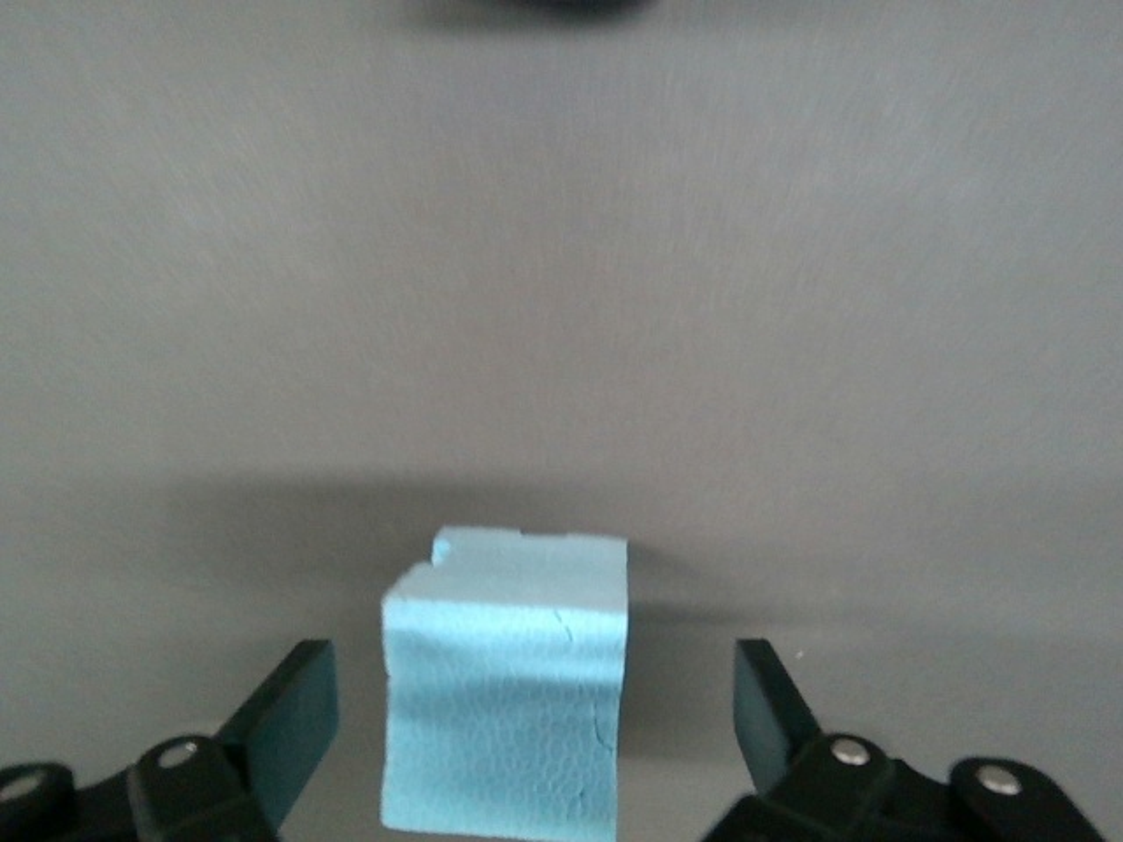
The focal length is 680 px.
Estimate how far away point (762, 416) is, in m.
0.212
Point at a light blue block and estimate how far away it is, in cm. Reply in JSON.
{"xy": [504, 632], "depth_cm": 15.2}
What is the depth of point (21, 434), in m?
0.222
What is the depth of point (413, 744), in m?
0.155
